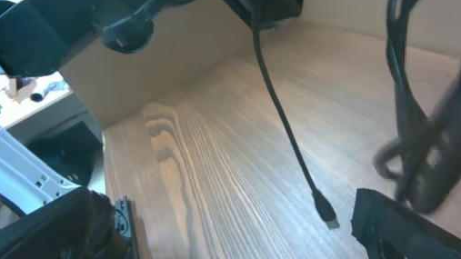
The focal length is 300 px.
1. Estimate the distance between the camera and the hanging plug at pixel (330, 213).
That's 17.7 inches.
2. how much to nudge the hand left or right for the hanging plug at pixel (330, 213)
It comes to 6.1 inches to the right.
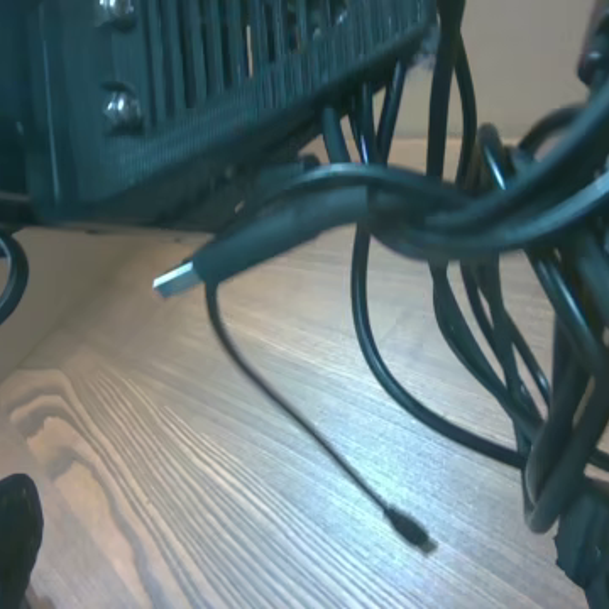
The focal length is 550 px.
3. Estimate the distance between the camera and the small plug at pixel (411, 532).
That's 16.2 inches.
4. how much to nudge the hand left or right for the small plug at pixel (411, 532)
It comes to 3.0 inches to the right.
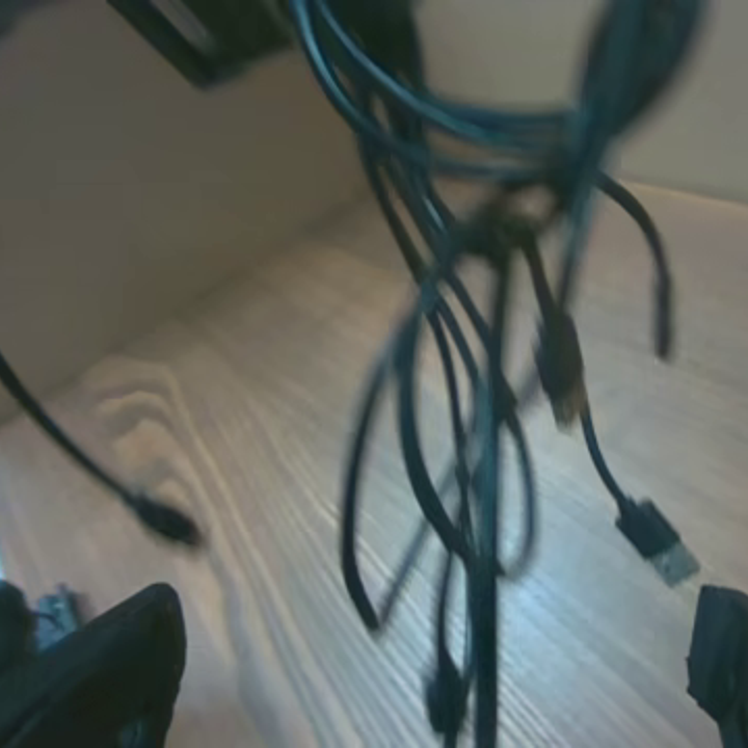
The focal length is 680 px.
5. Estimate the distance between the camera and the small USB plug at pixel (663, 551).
That's 17.6 inches.
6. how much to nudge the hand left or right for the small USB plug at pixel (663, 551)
It comes to 5.6 inches to the right.
